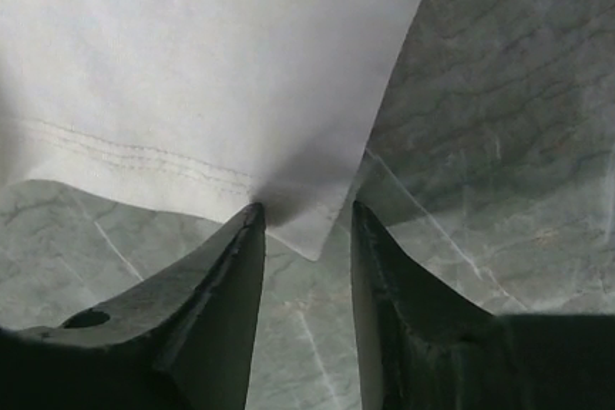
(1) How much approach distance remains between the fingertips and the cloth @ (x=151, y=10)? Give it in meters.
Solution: 0.017 m in the pointing direction.
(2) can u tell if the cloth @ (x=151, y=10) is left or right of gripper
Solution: I'd say left.
